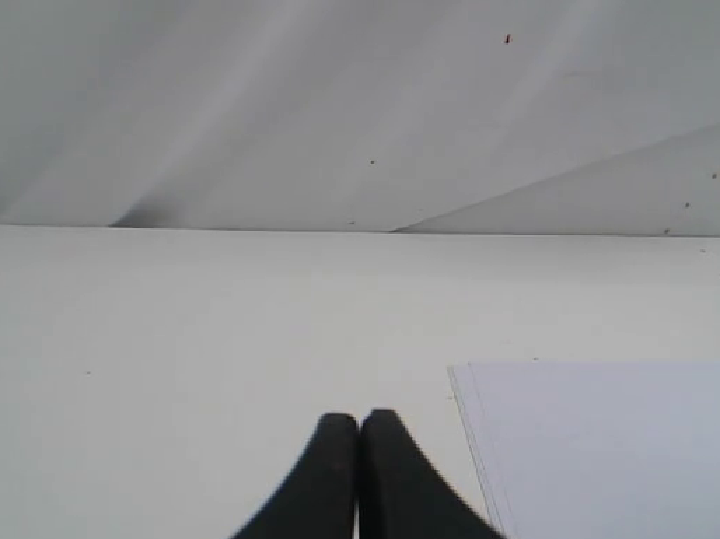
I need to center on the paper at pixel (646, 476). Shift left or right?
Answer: right
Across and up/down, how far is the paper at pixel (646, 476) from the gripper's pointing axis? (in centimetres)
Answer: right by 17.1 centimetres, down by 16.6 centimetres
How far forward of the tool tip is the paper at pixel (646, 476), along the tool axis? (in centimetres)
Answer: ~24.7 centimetres
